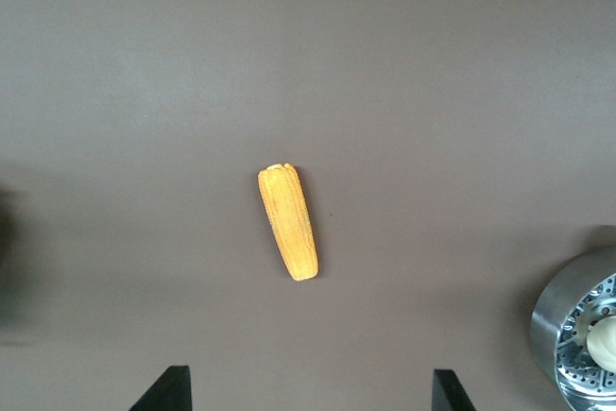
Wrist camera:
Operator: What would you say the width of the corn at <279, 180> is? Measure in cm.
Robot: 4.8
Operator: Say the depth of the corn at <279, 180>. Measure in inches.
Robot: 20.2
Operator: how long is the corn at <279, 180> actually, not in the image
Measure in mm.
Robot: 156
